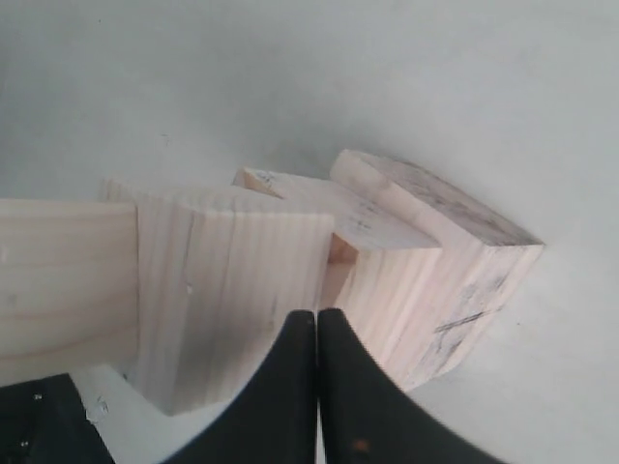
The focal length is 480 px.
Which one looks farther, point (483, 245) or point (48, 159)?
point (48, 159)

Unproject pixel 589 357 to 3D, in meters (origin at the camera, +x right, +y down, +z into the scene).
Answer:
(0.129, 0.066, 0.220)

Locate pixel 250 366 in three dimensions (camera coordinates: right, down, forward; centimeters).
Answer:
(-1.5, 4.2, 13.1)

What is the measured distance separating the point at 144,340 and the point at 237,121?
0.927 feet

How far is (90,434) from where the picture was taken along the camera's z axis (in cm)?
50.0

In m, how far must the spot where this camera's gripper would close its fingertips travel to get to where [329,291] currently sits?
0.025

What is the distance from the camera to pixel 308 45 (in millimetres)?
337

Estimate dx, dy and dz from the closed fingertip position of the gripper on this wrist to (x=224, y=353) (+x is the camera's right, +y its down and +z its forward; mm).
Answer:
(-23, 2, 2)

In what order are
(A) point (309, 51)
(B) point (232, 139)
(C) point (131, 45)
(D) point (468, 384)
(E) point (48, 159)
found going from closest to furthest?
(D) point (468, 384) < (A) point (309, 51) < (B) point (232, 139) < (C) point (131, 45) < (E) point (48, 159)

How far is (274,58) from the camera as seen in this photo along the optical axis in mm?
358

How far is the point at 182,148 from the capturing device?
1.407ft

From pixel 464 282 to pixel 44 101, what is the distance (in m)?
0.625

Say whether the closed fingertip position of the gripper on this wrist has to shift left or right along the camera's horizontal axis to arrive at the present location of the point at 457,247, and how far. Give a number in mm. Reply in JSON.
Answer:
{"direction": "right", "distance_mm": 55}

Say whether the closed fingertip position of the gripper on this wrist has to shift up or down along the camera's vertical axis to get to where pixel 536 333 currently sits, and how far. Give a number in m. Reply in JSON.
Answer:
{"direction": "down", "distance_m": 0.025}

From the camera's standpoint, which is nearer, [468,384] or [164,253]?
[164,253]

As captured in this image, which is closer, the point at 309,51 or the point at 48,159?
the point at 309,51

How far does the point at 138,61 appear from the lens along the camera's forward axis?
48.0 centimetres

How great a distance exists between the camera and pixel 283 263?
12.9cm

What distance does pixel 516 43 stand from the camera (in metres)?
0.246

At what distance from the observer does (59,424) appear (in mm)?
508

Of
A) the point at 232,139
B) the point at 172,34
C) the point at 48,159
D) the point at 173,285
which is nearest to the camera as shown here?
the point at 173,285

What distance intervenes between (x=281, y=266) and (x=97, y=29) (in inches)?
20.44

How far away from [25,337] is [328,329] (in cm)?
6.4

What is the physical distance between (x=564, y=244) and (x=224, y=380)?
179mm

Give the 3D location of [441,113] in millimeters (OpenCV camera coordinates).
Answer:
(76, -57, 271)

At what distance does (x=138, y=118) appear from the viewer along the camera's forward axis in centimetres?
47.7

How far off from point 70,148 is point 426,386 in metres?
0.494
